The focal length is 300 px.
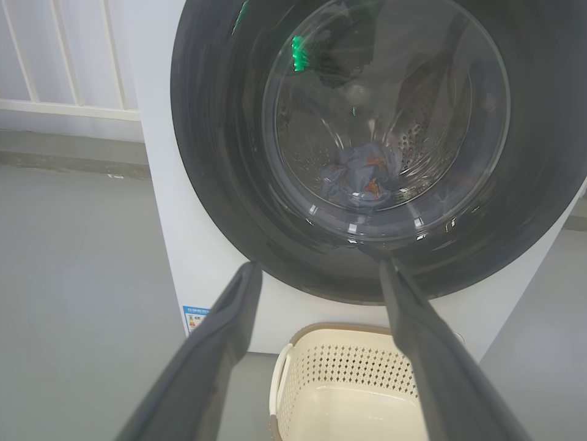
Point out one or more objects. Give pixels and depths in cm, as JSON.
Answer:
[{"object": "perforated steel drum", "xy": [420, 141], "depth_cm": 36.4}]

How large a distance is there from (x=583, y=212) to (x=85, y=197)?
2130mm

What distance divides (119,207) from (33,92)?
56.7 cm

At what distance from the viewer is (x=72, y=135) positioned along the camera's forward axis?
133.3cm

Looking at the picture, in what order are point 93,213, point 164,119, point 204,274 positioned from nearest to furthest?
point 164,119, point 204,274, point 93,213

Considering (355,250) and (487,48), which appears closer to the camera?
(487,48)

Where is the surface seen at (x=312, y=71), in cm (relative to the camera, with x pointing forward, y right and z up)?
(34.5, 2.3, 17.0)

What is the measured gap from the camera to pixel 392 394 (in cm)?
53.4

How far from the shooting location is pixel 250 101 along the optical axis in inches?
14.39

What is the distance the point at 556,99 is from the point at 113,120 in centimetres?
142.4

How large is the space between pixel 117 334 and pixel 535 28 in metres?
0.846

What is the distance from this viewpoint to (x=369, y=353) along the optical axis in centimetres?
52.4

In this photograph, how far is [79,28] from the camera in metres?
1.063

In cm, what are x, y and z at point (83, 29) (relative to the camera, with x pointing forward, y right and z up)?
(106.3, -69.9, 63.9)

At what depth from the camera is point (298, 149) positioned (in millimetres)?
393

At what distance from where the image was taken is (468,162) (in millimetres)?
361

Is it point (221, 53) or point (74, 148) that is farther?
point (74, 148)

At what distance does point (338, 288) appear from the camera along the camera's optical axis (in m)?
0.437
